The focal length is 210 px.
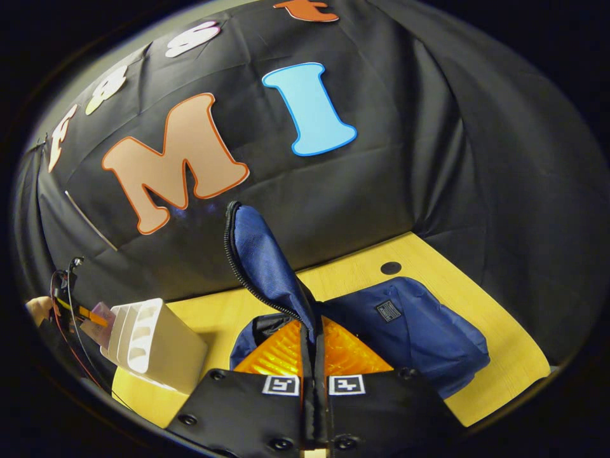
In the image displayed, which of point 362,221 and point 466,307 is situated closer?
point 466,307

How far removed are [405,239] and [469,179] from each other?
0.996 feet

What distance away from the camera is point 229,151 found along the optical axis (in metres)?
0.38

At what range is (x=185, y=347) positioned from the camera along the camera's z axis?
33.4 cm

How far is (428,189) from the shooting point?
47.3 cm

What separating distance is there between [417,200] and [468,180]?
0.20 meters

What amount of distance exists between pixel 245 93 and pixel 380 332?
0.59m

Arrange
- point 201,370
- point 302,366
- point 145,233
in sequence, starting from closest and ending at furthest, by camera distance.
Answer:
point 302,366 < point 201,370 < point 145,233

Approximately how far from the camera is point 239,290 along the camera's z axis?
600 mm

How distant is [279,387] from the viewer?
0.06 meters

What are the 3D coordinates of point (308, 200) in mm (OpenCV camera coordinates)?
(8, -74, 451)

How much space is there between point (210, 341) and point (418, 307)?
0.52 meters

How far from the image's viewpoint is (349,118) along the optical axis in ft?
1.24

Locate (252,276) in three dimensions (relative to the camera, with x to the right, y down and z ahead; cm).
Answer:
(-3.3, 3.3, 12.1)

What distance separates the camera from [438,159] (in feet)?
1.42

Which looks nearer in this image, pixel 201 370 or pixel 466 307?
pixel 466 307

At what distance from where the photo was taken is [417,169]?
0.45m
